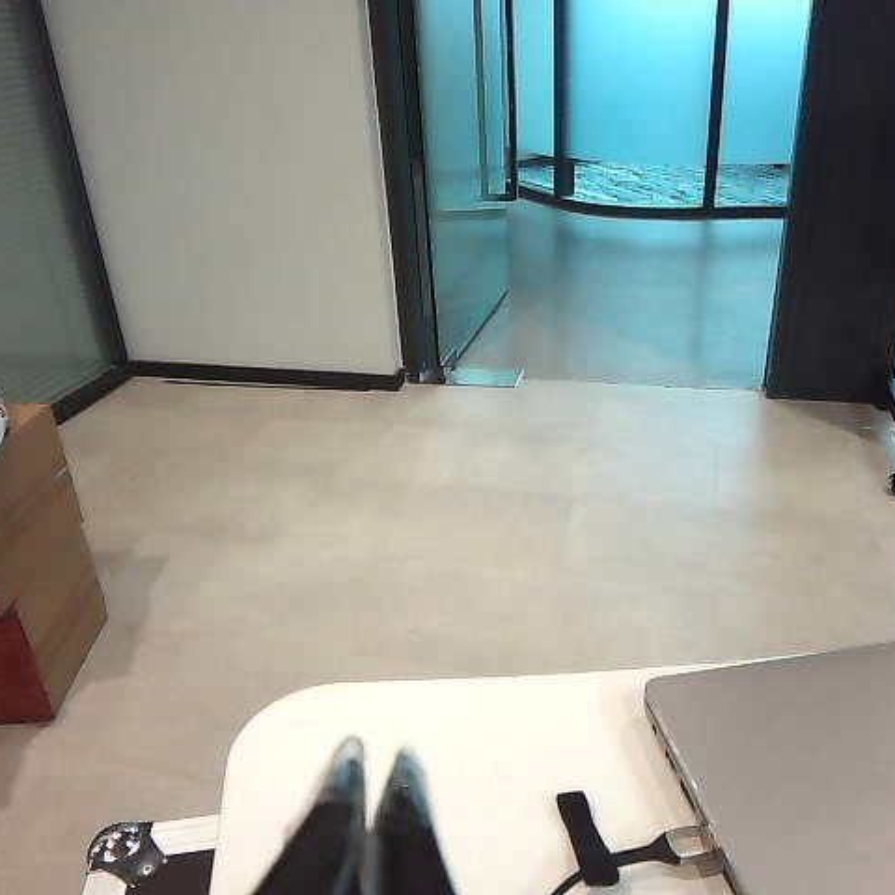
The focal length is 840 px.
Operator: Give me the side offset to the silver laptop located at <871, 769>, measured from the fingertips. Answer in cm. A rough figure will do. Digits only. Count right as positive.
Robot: 19
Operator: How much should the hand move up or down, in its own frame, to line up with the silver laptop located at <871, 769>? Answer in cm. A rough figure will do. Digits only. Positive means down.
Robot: 22
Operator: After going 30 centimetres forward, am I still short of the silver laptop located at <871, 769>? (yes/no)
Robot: No.
